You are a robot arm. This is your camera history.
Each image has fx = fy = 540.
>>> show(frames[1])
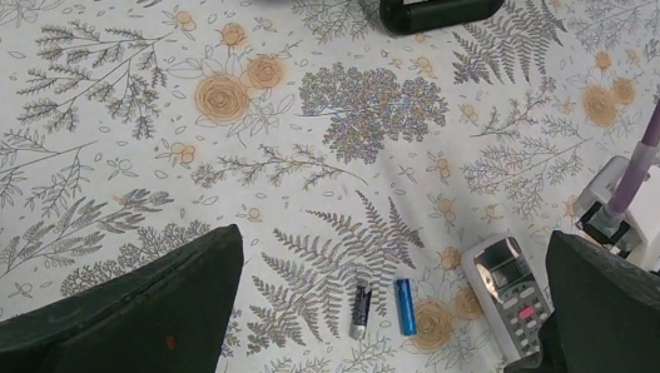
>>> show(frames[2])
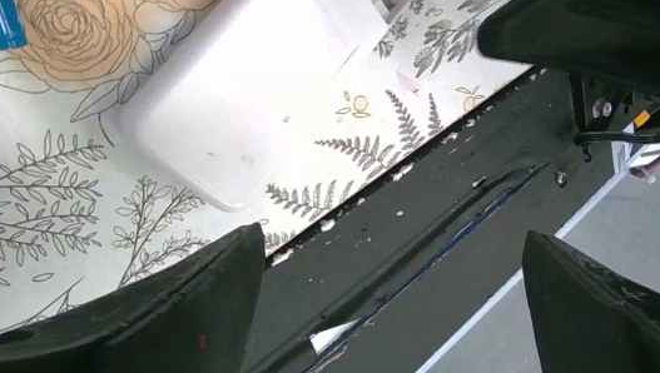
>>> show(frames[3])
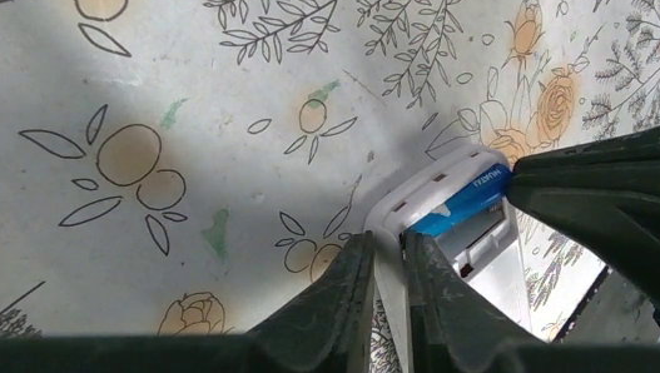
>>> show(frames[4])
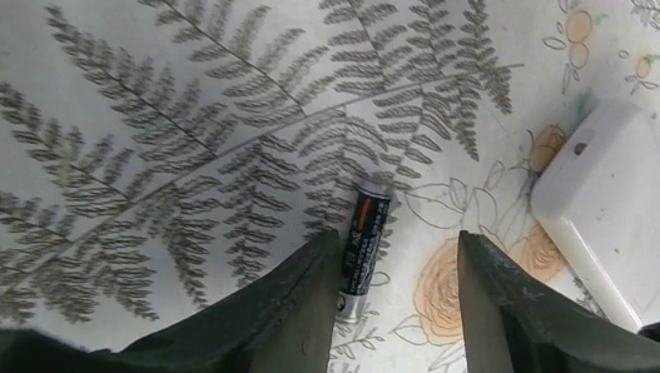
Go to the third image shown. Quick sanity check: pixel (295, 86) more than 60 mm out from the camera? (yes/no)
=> yes
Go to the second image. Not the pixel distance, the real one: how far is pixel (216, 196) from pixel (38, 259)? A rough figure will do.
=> 59 mm
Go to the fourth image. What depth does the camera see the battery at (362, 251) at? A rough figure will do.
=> 155 mm
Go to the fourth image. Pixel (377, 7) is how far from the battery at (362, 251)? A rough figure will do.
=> 68 mm
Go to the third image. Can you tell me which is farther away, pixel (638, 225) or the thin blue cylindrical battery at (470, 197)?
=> the thin blue cylindrical battery at (470, 197)
